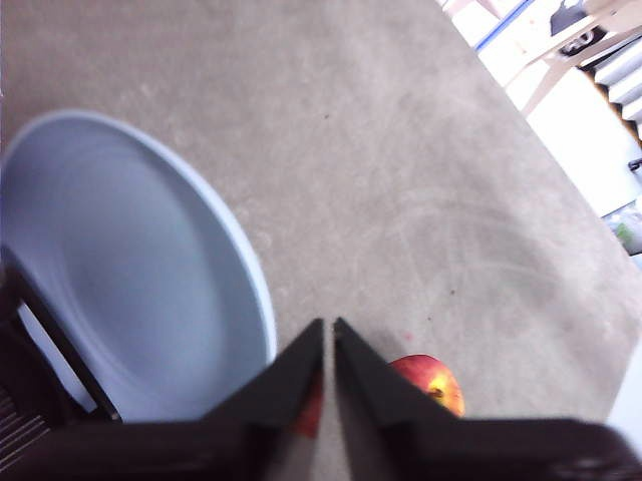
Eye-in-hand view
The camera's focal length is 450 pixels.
Query: What's the 3D distance point x=393, y=74 to point x=172, y=172? Measure in cm. A rough figure will do. Write numbers in words.
Result: forty-six centimetres
Query: What's the 3D distance point x=63, y=219 to point x=578, y=252? Measure in cm. A rough figure will do. Write numbers in words.
Result: sixty-five centimetres
Query: What's the 3D distance point x=417, y=306 to point x=367, y=36? Measure in cm. A rough figure will do. Write numbers in words.
Result: thirty-seven centimetres
Query: distance camera point x=172, y=172
Measure in cm. A rough figure will do. Write numbers in words.
Result: twenty-two centimetres
Query: Which has the lower depth value, point x=63, y=219 or point x=367, y=36?
Result: point x=63, y=219
Query: From the camera's point of view, is point x=15, y=23 more than 20 centimetres away? (yes/no)
Result: yes
